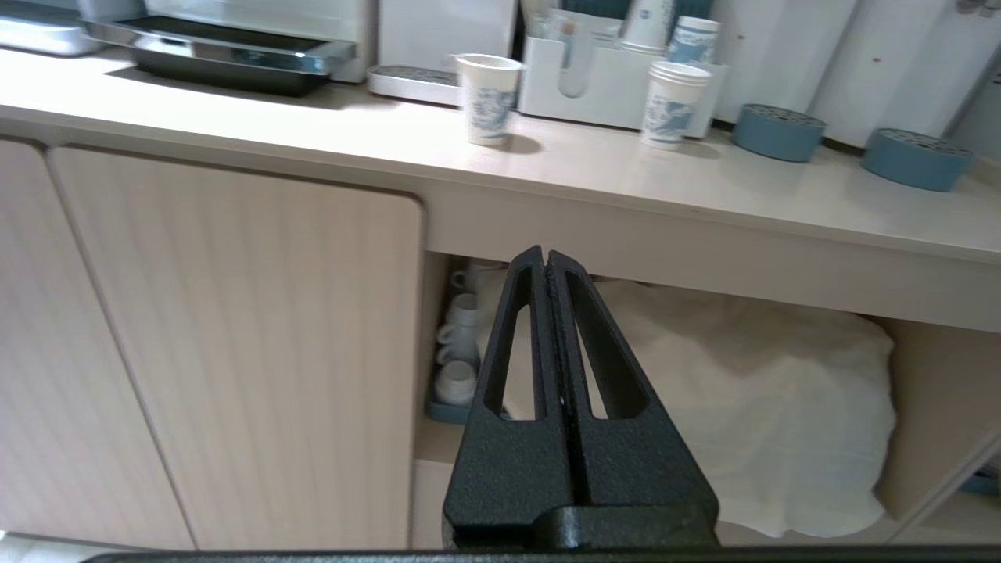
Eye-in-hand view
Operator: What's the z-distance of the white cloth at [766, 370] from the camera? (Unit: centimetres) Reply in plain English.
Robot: The estimated depth of the white cloth at [766, 370] from the camera is 79.9 cm.
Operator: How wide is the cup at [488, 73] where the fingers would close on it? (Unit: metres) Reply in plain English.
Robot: A gripper closing on the cup at [488, 73] needs an opening of about 0.061 m.
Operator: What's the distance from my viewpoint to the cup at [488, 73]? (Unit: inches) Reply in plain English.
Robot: The cup at [488, 73] sits 21.6 in from the camera.
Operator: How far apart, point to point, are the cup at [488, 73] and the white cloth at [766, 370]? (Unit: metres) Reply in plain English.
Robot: The actual distance between the cup at [488, 73] and the white cloth at [766, 370] is close to 0.614 m.
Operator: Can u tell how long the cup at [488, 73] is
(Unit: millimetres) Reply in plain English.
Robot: The physical length of the cup at [488, 73] comes to roughly 105 mm.
